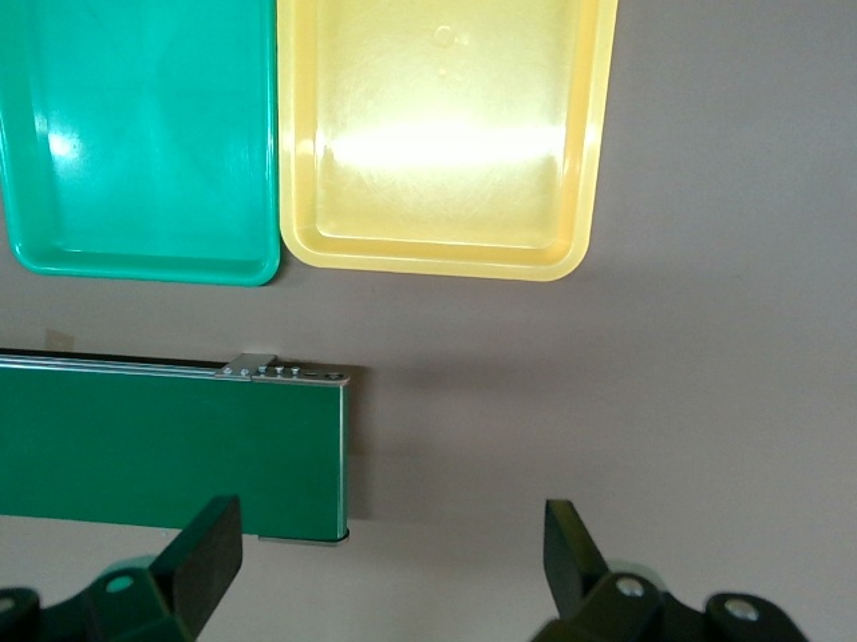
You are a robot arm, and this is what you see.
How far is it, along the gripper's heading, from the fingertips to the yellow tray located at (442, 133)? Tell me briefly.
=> Around 30.6 cm forward.
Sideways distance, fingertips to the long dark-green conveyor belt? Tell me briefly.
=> That's 22.7 cm left.
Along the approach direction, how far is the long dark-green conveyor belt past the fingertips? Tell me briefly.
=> Estimated 28.8 cm.
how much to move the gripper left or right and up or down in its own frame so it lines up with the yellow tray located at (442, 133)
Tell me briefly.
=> It's 2.3 cm right and 19.0 cm up.
